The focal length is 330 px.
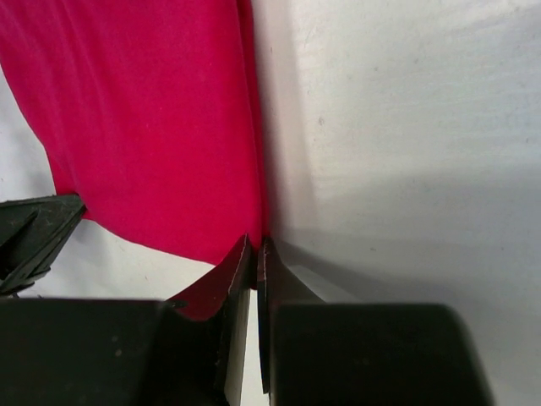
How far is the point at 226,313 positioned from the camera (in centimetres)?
6.7

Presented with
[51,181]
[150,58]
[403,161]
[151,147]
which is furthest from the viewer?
[51,181]

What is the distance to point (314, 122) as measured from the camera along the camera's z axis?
11.7 centimetres

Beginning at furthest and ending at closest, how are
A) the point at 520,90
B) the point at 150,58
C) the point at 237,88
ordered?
the point at 150,58 → the point at 237,88 → the point at 520,90

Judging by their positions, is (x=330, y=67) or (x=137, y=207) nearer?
(x=330, y=67)

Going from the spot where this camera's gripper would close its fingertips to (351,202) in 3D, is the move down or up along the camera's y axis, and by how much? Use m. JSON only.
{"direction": "up", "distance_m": 0.019}

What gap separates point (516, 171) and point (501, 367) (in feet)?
0.21

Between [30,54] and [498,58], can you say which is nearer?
[498,58]

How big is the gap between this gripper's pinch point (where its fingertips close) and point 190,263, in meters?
0.07

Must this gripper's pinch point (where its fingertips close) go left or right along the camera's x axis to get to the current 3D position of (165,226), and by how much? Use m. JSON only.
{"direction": "left", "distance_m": 0.056}

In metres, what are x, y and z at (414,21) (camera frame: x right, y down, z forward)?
(0.038, -0.050, 0.087)

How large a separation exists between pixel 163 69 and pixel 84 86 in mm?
80

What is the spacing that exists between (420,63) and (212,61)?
0.248 ft

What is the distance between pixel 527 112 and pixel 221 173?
10.9 centimetres

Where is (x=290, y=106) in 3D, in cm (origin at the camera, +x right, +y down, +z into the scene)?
(0.7, -3.7, 12.1)

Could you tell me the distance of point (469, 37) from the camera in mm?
81

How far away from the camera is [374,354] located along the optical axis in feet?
0.10

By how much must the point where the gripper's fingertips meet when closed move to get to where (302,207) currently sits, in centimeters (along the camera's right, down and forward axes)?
(1.9, -1.7, -1.6)

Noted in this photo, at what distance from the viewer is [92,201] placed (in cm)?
23.6

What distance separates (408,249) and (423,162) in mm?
30

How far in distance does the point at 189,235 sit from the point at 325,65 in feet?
0.38

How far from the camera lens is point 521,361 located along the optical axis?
0.328 ft

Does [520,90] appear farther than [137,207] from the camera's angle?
No

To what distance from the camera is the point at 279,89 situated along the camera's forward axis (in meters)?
0.12

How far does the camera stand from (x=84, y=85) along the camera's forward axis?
0.20m

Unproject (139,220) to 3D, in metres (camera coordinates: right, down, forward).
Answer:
(-0.083, 0.008, 0.209)

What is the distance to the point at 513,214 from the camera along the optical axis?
8.8 centimetres
